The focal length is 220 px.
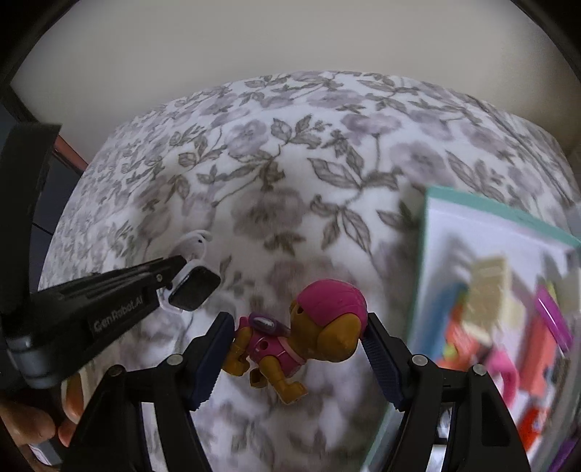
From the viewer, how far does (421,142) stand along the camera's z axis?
0.19 m

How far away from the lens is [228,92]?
324 millimetres

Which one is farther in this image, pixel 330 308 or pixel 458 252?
pixel 458 252

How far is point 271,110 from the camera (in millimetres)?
261

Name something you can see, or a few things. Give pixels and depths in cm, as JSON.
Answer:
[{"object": "watch", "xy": [194, 287], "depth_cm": 13.2}, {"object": "toy dog", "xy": [308, 337], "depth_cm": 9.1}, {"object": "teal-rimmed white tray", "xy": [472, 203], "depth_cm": 13.6}]

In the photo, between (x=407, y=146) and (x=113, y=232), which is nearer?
(x=407, y=146)

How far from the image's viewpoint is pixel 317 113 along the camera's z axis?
0.24 m

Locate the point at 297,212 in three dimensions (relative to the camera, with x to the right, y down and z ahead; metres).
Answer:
(0.002, -0.038, 0.193)

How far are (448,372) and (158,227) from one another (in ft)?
0.96

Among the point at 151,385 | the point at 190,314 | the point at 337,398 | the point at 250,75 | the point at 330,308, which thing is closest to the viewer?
the point at 151,385

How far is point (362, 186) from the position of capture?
7.37 inches

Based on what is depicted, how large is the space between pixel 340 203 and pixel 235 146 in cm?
15.9

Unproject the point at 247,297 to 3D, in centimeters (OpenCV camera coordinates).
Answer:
(-3.8, 3.4, 17.6)

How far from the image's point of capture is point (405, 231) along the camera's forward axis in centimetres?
16.4

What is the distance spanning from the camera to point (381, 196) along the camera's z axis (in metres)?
0.18

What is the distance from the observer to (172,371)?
65 mm

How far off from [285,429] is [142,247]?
0.822 feet

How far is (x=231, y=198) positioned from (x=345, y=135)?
5.50 inches
